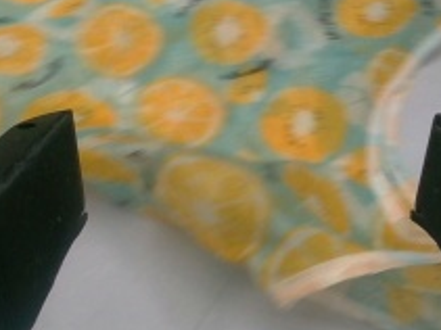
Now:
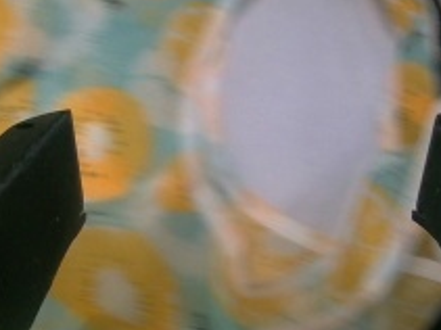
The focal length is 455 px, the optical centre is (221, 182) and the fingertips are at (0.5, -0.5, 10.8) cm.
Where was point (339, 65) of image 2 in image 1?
out of view
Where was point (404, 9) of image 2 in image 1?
out of view
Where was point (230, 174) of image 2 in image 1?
[401, 169]
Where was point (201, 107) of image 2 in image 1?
[385, 119]
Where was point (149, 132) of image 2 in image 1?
[345, 126]
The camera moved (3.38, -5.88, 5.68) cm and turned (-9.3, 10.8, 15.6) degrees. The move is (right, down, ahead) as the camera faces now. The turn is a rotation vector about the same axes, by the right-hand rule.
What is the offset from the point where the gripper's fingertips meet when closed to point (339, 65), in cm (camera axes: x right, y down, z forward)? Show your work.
Same point in image 1: out of view, so can't triangulate
Depth ≈ 20.9 cm
Right of the camera = (x - centre x) · depth / focal length = (339 - 221) · 20.9 / 455 = 5.4 cm
Down from the camera = (y - centre y) · depth / focal length = (65 - 182) · 20.9 / 455 = -5.4 cm
Offset = (right, down, depth) - fingertips = (5.4, -5.4, 20.9) - (0.5, -0.5, 10.8) = (4.9, -4.9, 10.1) cm
If I closed now, would that point be between the fingertips? no
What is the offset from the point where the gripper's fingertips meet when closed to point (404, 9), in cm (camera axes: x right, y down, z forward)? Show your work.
Same point in image 1: out of view, so can't triangulate
Depth ≈ 22.7 cm
Right of the camera = (x - centre x) · depth / focal length = (404 - 221) · 22.7 / 455 = 9.1 cm
Down from the camera = (y - centre y) · depth / focal length = (9 - 182) · 22.7 / 455 = -8.6 cm
Offset = (right, down, depth) - fingertips = (9.1, -8.6, 22.7) - (0.5, -0.5, 10.8) = (8.6, -8.1, 11.9) cm
If I closed now, would that point be between the fingertips? no
